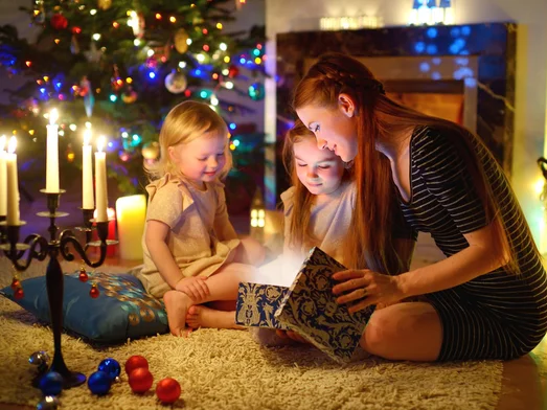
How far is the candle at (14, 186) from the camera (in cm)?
149.1
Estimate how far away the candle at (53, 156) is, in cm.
156.2
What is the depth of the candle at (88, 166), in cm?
164.8
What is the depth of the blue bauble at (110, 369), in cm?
165.3
